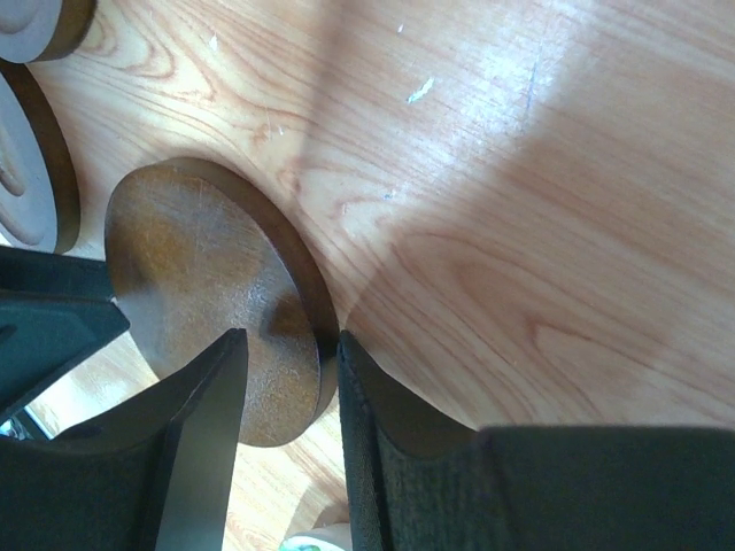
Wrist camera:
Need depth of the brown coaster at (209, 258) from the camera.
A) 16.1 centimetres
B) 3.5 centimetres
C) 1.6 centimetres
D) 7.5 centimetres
A)
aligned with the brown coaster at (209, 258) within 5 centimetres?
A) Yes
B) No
A)
